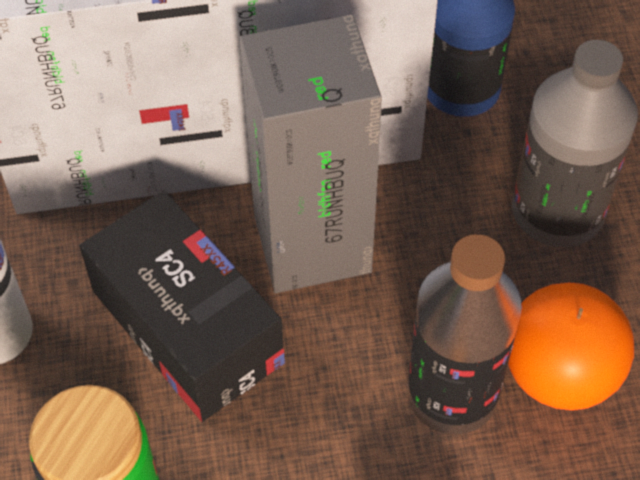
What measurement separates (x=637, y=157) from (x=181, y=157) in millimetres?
346

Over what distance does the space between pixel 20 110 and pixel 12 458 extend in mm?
231

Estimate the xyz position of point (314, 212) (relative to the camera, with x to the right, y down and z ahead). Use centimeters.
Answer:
(-0.4, -1.8, 86.3)

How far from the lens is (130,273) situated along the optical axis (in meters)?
0.873

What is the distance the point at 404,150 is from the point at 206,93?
0.172 m

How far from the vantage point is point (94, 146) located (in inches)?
36.33

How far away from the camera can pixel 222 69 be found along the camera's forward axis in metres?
0.876

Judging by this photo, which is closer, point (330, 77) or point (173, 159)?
point (330, 77)

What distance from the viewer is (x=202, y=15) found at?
2.720 feet

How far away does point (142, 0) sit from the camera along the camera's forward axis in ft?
2.660

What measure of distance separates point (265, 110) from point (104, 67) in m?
0.141

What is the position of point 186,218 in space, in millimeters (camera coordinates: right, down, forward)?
(-91, -15, 896)

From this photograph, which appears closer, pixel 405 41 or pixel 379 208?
pixel 405 41

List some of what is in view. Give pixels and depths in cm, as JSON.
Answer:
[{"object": "bottle", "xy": [574, 148], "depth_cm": 86.0}]

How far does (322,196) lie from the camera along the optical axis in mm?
850

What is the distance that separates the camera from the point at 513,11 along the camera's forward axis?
0.958 metres

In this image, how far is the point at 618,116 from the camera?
85.5 centimetres

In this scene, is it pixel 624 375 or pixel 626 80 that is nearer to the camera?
pixel 624 375
